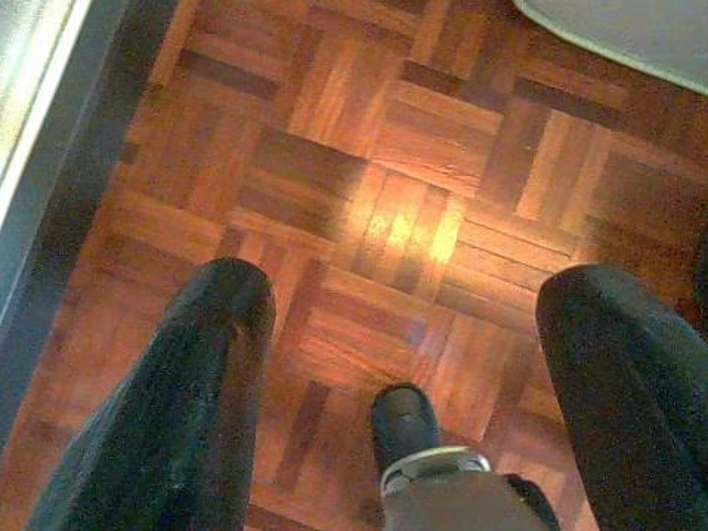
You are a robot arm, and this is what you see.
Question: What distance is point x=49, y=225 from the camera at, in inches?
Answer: 23.4 inches.

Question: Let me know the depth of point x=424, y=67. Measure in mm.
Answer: 659 millimetres.

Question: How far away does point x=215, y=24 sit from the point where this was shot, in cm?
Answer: 66.8 centimetres.

